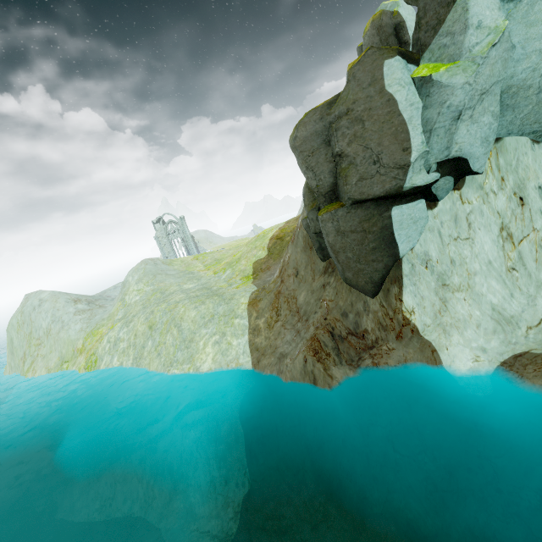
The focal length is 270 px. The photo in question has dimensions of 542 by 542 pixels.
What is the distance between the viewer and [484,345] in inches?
475

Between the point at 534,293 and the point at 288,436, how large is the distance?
13.5 meters

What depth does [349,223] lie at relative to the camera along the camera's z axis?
44.3 ft

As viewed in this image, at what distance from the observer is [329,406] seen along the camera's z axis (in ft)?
44.3

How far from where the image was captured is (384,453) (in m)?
11.9

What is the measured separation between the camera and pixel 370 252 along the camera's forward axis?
13.8 meters

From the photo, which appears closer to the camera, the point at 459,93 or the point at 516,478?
the point at 516,478

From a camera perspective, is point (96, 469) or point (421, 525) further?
point (96, 469)

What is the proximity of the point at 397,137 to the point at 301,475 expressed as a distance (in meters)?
16.9

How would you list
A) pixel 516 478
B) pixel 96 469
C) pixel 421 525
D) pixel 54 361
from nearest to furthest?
pixel 516 478 < pixel 421 525 < pixel 96 469 < pixel 54 361

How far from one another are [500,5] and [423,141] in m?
5.46

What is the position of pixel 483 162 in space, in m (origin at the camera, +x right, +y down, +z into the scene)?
(9.45, -4.85, 12.07)

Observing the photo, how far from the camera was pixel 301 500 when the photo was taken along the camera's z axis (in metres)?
13.2

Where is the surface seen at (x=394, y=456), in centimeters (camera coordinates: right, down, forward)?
(532, 803, 1170)

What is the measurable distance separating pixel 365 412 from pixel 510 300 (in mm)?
8230

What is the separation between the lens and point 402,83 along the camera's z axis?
38.5 feet

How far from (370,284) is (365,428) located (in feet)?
22.8

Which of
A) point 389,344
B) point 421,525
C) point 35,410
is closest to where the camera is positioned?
point 421,525

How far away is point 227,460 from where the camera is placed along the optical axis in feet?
50.1

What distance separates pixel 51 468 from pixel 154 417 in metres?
11.8

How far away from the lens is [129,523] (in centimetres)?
1714

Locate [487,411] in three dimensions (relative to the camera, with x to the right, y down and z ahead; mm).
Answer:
(8552, 5540, 10711)
